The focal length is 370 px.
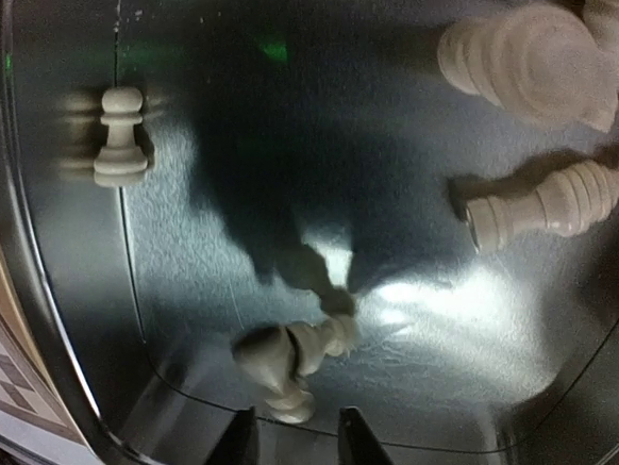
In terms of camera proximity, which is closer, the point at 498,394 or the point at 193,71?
the point at 193,71

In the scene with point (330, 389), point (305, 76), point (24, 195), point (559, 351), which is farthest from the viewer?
point (330, 389)

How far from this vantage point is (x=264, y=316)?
12.7 cm

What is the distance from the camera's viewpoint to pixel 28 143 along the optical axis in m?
0.06

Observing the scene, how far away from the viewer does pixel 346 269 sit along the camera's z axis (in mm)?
112

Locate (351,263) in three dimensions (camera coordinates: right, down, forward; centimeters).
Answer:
(1.3, 0.9, 11.1)

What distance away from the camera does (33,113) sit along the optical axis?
64mm

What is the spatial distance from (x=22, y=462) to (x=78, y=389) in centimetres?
55.6

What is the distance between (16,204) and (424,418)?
0.542 feet

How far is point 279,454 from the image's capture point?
0.444ft

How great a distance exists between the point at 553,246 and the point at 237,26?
110mm

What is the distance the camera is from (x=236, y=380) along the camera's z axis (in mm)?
147

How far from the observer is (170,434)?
0.13 m

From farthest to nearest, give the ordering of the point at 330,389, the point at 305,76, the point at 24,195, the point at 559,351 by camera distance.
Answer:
the point at 330,389, the point at 559,351, the point at 305,76, the point at 24,195

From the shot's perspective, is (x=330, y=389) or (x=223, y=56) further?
(x=330, y=389)

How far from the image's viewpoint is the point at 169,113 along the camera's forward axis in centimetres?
9.8

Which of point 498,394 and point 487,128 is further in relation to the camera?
point 498,394

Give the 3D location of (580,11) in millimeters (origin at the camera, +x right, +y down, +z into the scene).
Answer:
(69, -57, 64)

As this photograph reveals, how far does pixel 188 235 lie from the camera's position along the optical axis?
4.59 inches

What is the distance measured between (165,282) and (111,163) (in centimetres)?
5.3

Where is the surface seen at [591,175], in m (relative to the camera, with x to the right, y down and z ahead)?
(0.070, -0.014, 0.072)

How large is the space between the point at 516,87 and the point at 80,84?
10.6 centimetres

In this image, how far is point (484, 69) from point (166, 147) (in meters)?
0.09
